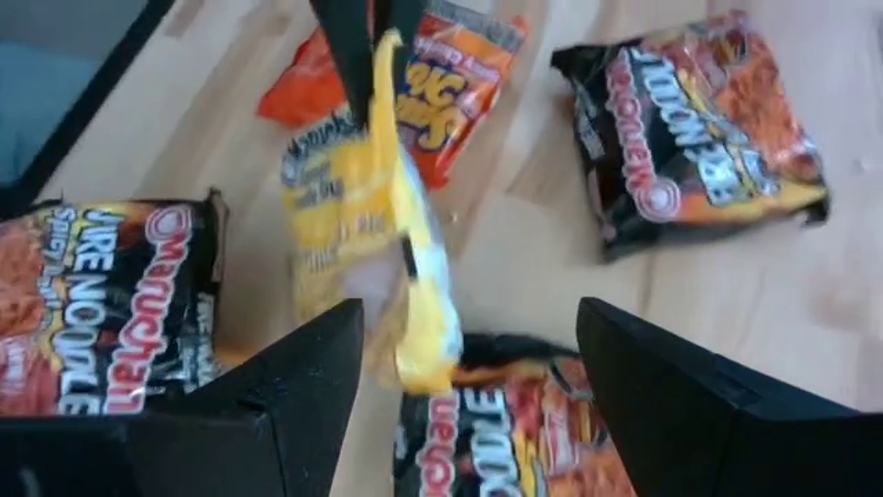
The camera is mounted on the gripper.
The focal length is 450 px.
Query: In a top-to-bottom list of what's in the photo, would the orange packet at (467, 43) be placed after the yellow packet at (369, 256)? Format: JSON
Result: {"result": "no"}
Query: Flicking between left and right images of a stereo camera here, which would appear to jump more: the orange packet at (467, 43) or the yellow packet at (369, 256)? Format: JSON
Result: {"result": "the yellow packet"}
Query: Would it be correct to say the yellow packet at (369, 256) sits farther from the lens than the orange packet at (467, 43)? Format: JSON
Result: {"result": "no"}
